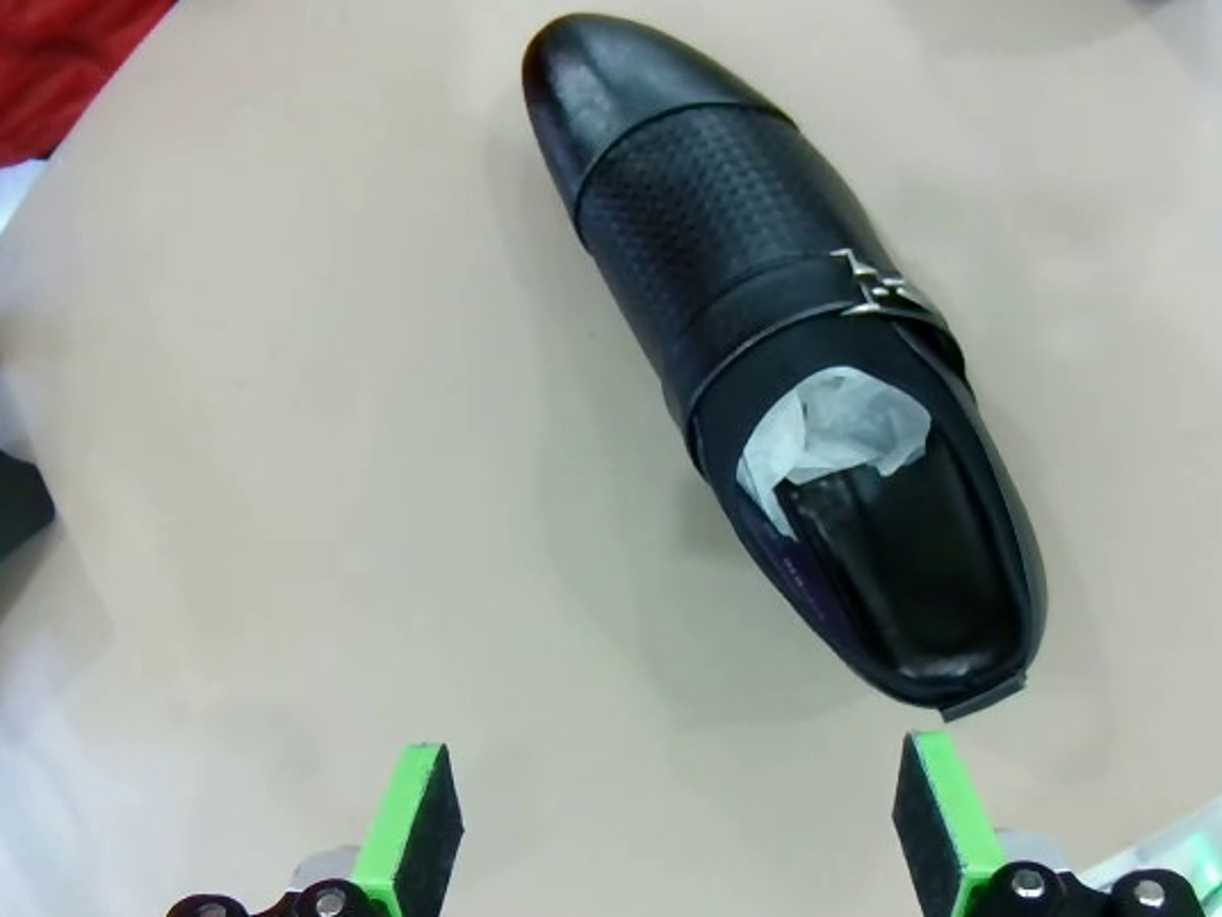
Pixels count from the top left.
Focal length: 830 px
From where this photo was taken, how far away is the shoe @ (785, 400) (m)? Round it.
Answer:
0.21 m
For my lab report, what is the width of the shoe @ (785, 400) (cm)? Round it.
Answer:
8 cm
